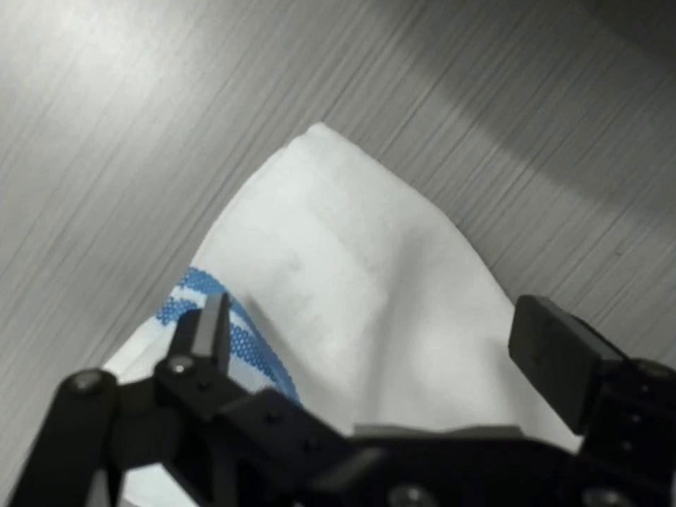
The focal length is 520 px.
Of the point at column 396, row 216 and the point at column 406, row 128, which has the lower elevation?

The point at column 406, row 128.

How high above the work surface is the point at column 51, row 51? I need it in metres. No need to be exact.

0.00 m.

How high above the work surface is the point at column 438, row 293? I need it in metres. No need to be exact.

0.02 m.

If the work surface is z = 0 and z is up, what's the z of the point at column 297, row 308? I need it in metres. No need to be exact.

0.03 m.

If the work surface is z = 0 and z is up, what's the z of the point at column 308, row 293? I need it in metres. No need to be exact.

0.03 m.

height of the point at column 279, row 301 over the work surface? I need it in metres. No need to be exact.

0.03 m.

